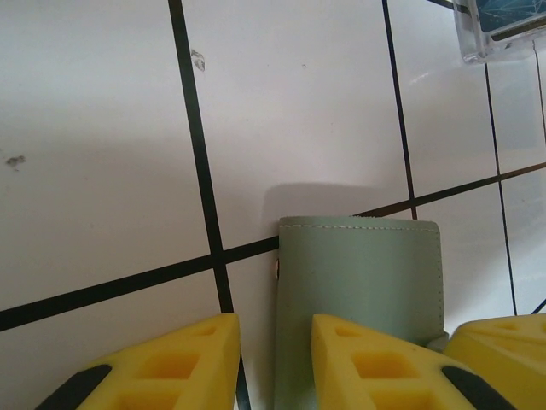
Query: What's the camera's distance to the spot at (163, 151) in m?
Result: 0.087m
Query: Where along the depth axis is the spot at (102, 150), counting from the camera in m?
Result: 0.079m
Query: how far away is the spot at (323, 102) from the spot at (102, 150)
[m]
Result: 0.077m
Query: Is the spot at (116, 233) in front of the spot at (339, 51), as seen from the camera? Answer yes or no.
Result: Yes
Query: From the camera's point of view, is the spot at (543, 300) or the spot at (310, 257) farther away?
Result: The spot at (543, 300)
